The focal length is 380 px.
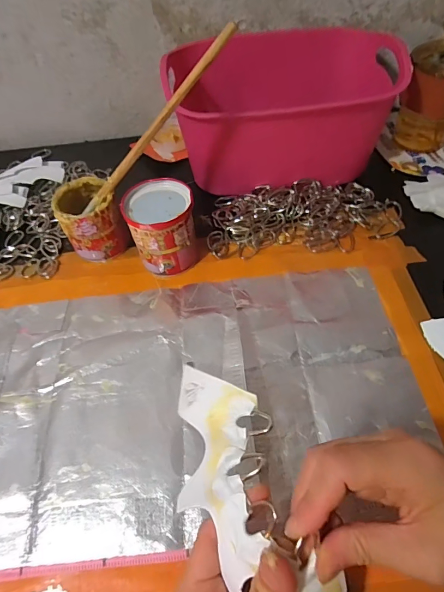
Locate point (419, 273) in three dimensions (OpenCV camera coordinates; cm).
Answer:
(20.8, -2.3, 40.0)

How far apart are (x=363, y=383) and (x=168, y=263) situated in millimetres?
222

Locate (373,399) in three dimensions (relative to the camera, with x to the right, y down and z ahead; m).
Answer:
(0.128, 0.088, 0.320)

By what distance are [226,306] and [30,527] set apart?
0.781 feet

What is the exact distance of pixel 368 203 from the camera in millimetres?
457

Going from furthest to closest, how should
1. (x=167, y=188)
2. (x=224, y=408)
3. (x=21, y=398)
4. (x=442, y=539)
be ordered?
(x=167, y=188), (x=21, y=398), (x=224, y=408), (x=442, y=539)

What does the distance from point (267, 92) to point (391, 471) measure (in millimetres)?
499

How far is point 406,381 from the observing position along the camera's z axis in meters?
0.329

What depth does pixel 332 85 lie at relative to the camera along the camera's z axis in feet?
1.656

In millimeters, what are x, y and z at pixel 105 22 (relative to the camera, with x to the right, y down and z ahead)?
(-147, -344, 478)

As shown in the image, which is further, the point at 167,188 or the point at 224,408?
the point at 167,188

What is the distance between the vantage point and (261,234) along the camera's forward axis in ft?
1.426

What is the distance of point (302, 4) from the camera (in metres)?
0.473

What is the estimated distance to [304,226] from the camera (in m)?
0.439

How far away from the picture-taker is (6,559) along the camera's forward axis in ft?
0.865

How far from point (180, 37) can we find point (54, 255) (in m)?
0.324

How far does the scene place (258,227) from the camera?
434mm

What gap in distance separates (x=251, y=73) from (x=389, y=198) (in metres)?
0.249

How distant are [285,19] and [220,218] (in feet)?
0.913

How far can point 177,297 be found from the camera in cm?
39.4

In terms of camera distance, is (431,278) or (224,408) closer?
(224,408)

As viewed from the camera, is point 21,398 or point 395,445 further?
point 21,398

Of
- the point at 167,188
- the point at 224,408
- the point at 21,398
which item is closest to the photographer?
the point at 224,408
